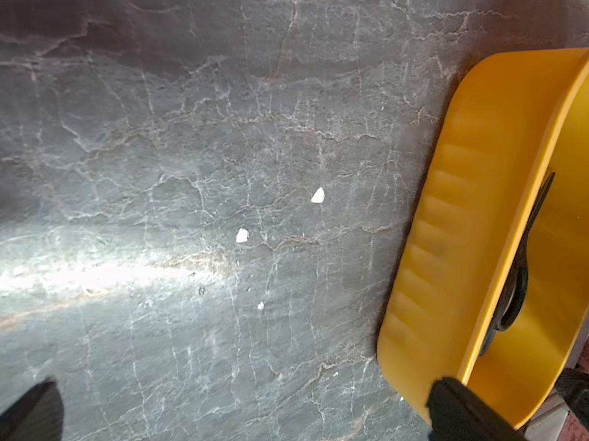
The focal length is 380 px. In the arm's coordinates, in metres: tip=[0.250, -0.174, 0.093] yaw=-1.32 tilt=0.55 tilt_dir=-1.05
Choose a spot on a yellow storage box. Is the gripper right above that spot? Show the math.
Yellow storage box: at (550, 127)
Where the gripper would land: (145, 252)
Gap right in the image ≈ 0.175 m
Gap up in the image ≈ 0.043 m
Image right, in the arm's axes = (cos(yaw), sin(yaw)) = (cos(-1.32), sin(-1.32)) = (0.248, -0.969)
Image up, in the arm's axes = (-sin(yaw), cos(yaw)) = (0.969, 0.248)
Move = gap right × image right + gap up × image up = 0.175 × (0.248, -0.969) + 0.043 × (0.969, 0.248) = (0.085, -0.159) m
New position = tip + move = (0.250, -0.174) + (0.085, -0.159) = (0.335, -0.333) m
Length of the move = √(0.085² + (-0.159)²) = 0.180 m
Lined up (within 0.02 m)? 0.180 ≥ 0.02, so no
